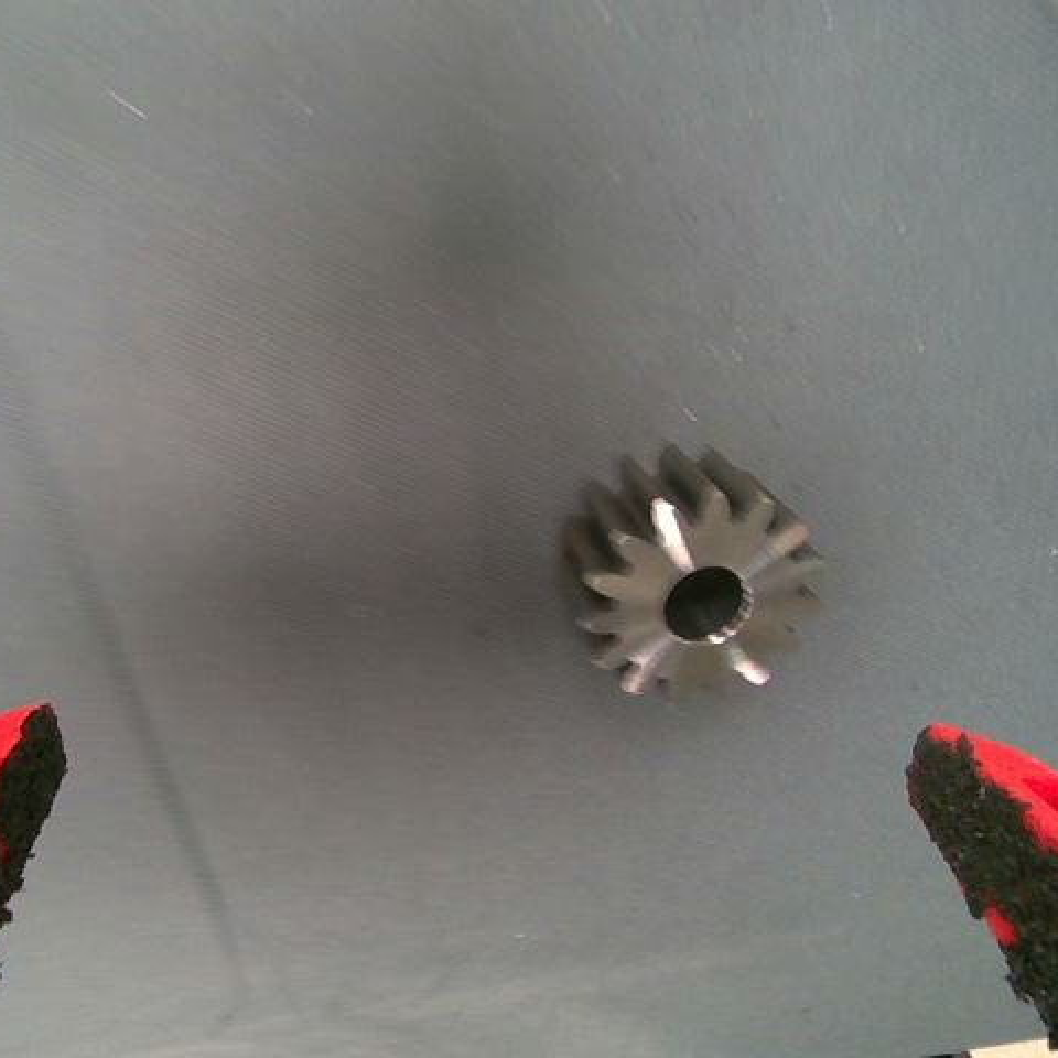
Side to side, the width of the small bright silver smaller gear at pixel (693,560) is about 0.04m.
